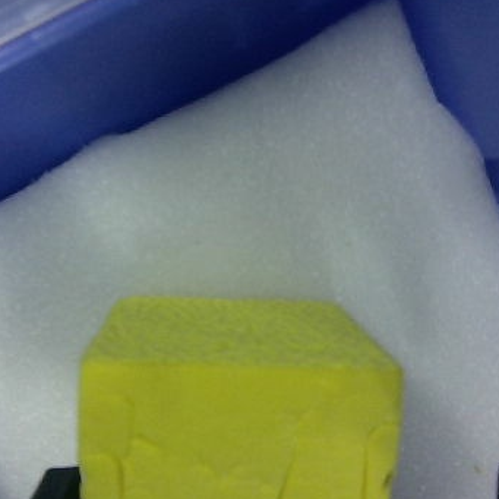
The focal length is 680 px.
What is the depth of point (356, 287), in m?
0.178
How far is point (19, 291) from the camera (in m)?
0.173
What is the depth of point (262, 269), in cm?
17.6
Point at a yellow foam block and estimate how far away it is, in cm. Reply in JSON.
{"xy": [237, 471], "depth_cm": 11.8}
